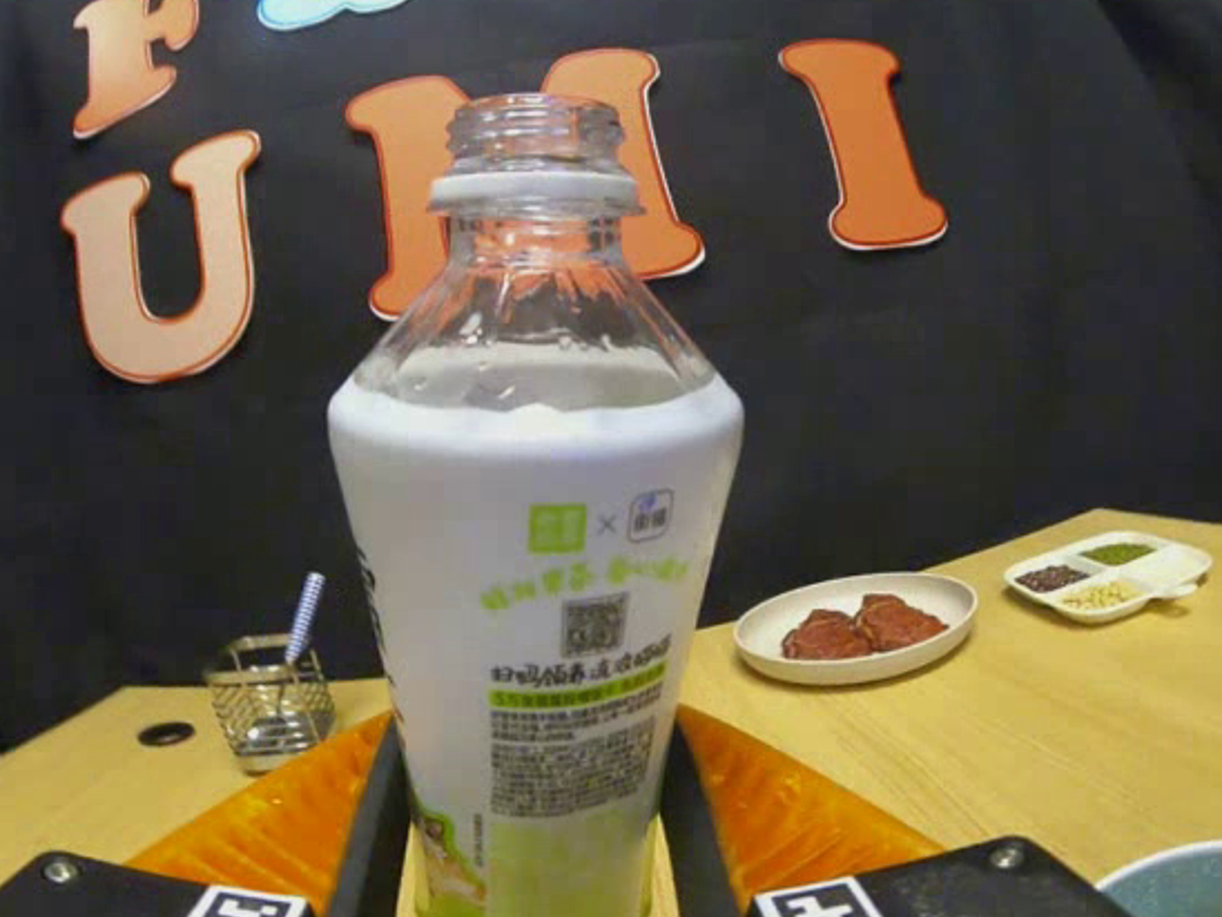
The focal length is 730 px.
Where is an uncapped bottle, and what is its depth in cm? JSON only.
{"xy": [534, 645], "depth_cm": 8.9}
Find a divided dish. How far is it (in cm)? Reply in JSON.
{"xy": [1109, 576], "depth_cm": 38.8}
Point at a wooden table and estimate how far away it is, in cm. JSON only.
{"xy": [1096, 755], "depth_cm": 22.0}
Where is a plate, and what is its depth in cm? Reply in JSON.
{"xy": [857, 630], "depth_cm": 44.6}
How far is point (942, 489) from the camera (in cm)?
68.5
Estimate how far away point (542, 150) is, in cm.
9.4
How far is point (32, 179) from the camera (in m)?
0.74
